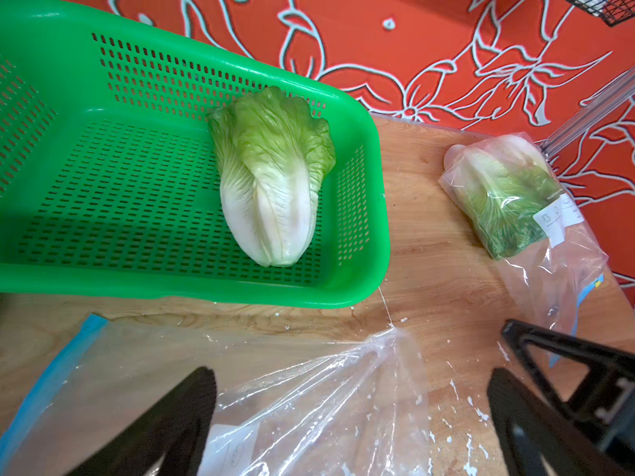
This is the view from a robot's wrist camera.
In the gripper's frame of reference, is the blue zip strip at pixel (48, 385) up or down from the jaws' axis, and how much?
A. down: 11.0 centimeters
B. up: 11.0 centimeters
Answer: A
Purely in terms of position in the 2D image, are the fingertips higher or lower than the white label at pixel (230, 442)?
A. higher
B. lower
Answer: A
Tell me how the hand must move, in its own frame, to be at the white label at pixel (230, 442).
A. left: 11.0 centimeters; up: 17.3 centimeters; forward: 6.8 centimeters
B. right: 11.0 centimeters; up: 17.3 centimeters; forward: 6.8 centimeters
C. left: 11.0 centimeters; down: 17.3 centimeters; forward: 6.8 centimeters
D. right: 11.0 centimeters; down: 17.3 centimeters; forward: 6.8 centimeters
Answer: C
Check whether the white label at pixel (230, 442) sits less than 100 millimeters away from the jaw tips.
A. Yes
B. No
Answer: B
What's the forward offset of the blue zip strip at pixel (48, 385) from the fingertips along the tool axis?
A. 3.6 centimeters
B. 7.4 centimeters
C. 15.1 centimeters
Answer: B
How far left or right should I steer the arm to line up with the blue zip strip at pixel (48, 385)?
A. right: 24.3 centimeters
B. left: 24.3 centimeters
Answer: B
